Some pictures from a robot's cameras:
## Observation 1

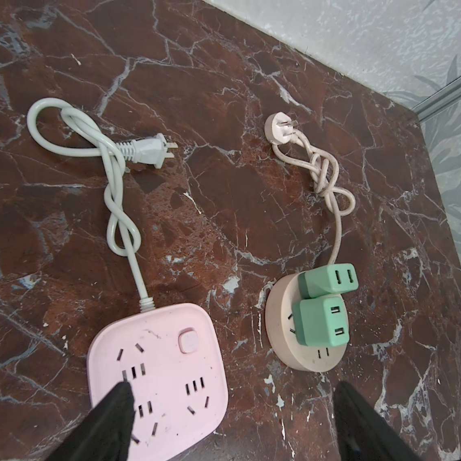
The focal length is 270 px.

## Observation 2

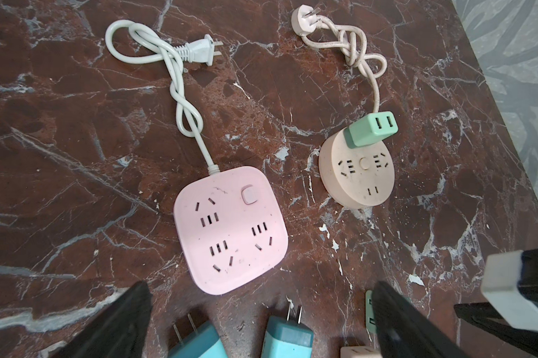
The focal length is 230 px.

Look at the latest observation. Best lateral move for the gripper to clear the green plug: left.
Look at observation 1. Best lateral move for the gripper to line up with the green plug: right.
